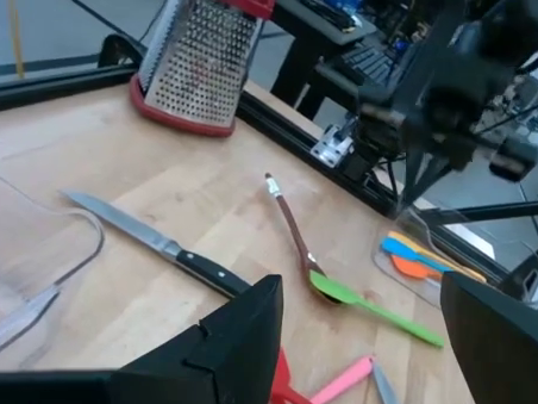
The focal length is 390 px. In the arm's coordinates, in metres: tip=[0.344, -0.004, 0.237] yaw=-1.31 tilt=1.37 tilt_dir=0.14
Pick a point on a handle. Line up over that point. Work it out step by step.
Handle: at (199, 267)
Going straight down, the gripper lands: below the picture
Offset right in the picture ~ -0.025 m
Offset up in the picture ~ 0.208 m
Picture right, in the arm's axes = (cos(yaw), sin(yaw)) = (cos(-1.31), sin(-1.31)) = (0.258, -0.966)
Picture up, in the arm's axes = (-sin(yaw), cos(yaw)) = (0.966, 0.258)
Move = offset right * picture right + offset up * picture up = -0.025 * (0.258, -0.966) + 0.208 * (0.966, 0.258) = (0.194, 0.078) m
New position = tip + move = (0.344, -0.004) + (0.194, 0.078) = (0.538, 0.074) m
Length of the move = sqrt(0.194**2 + 0.078**2) = 0.209 m
Lined up already (within 0.02 m)? 0.209 >= 0.02, so no
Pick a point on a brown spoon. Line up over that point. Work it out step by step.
Brown spoon: at (308, 262)
Going straight down, the gripper lands: below the picture
Offset right in the picture ~ 0.094 m
Offset up in the picture ~ 0.287 m
Picture right, in the arm's axes = (cos(yaw), sin(yaw)) = (cos(-1.31), sin(-1.31)) = (0.258, -0.966)
Picture up, in the arm's axes = (-sin(yaw), cos(yaw)) = (0.966, 0.258)
Move = offset right * picture right + offset up * picture up = 0.094 * (0.258, -0.966) + 0.287 * (0.966, 0.258) = (0.301, -0.017) m
New position = tip + move = (0.344, -0.004) + (0.301, -0.017) = (0.645, -0.021) m
Length of the move = sqrt(0.301**2 + (-0.017)**2) = 0.301 m
Lined up already (within 0.02 m)? 0.301 >= 0.02, so no
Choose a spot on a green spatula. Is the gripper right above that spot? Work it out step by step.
Green spatula: at (332, 287)
Going straight down, the gripper lands: below the picture
Offset right in the picture ~ 0.125 m
Offset up in the picture ~ 0.254 m
Picture right, in the arm's axes = (cos(yaw), sin(yaw)) = (cos(-1.31), sin(-1.31)) = (0.258, -0.966)
Picture up, in the arm's axes = (-sin(yaw), cos(yaw)) = (0.966, 0.258)
Move = offset right * picture right + offset up * picture up = 0.125 * (0.258, -0.966) + 0.254 * (0.966, 0.258) = (0.278, -0.055) m
New position = tip + move = (0.344, -0.004) + (0.278, -0.055) = (0.622, -0.059) m
Length of the move = sqrt(0.278**2 + (-0.055)**2) = 0.283 m
Lined up (within 0.02 m)? 0.283 >= 0.02, so no
